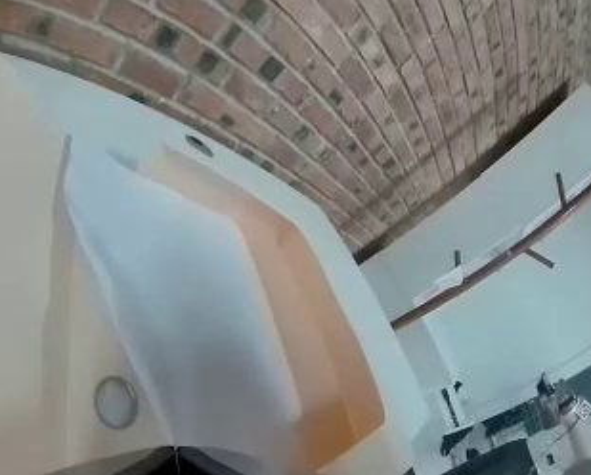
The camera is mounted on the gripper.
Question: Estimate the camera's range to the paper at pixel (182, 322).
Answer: 7.4 inches

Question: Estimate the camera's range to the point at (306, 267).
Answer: 12.6 inches

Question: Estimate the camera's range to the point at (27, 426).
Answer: 2.6 inches

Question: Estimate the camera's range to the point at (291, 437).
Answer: 8.1 inches

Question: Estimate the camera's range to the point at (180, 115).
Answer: 19.9 inches

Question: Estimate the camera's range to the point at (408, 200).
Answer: 47.2 inches

